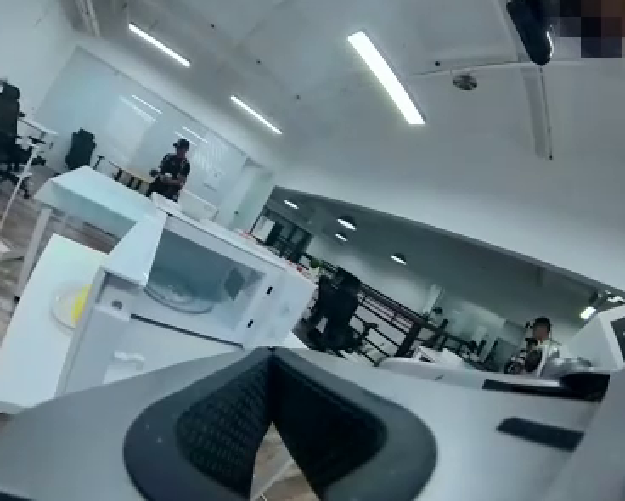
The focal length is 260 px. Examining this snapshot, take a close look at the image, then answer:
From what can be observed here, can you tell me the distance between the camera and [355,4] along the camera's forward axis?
7.170ft

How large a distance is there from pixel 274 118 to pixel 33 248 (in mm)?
6075

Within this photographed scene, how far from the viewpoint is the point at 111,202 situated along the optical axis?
121.4 cm

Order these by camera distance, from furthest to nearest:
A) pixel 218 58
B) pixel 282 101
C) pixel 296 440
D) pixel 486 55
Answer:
pixel 282 101 → pixel 218 58 → pixel 486 55 → pixel 296 440

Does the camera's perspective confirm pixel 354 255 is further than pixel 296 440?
Yes

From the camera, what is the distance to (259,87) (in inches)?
188.44

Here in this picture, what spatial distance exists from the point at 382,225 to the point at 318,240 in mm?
1568

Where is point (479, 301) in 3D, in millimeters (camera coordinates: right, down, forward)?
(2986, 938, 4290)

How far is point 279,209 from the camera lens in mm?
6003

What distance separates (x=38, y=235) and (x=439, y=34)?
3.816 metres

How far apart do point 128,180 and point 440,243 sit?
235.36 inches

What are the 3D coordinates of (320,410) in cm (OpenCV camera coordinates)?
(0.4, 5.5, 8.3)

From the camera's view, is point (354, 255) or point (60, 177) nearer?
point (60, 177)

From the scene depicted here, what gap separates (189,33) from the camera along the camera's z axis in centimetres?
355.6

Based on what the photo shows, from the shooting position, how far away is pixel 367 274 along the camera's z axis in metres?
5.389

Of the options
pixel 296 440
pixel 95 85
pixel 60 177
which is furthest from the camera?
pixel 95 85

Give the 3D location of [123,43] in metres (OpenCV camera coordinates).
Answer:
(-3.634, -4.113, 3.241)

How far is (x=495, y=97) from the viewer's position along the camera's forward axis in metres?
2.439

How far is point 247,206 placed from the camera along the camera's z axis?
227.90 inches

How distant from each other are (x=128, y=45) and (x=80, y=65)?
1053 millimetres

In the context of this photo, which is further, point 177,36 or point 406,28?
point 177,36

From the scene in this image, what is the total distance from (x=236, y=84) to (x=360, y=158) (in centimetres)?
329.6

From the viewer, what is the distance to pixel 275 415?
0.103 meters
